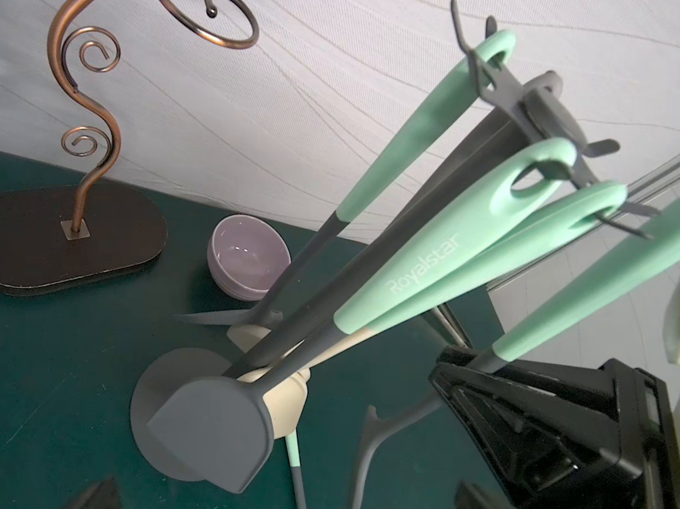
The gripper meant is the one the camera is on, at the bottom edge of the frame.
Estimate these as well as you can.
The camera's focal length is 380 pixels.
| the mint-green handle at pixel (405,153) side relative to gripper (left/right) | Right |
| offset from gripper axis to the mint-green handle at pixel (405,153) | 4.8 cm right and 6.7 cm up |
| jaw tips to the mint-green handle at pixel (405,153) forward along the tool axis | 9.6 cm |
